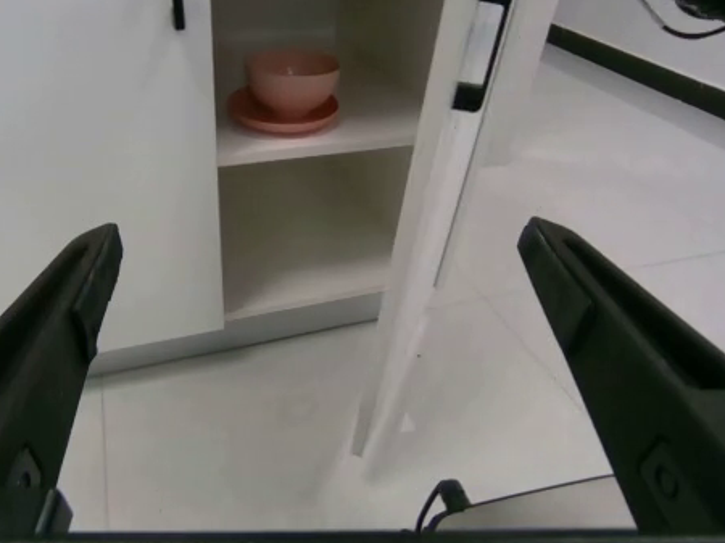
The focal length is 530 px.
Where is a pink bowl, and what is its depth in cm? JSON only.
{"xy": [285, 92], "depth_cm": 71.2}
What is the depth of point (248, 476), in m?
0.756
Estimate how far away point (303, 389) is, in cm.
87.4
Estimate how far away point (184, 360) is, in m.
0.902
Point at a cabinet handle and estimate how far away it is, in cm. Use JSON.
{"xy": [179, 23], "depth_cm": 52.5}
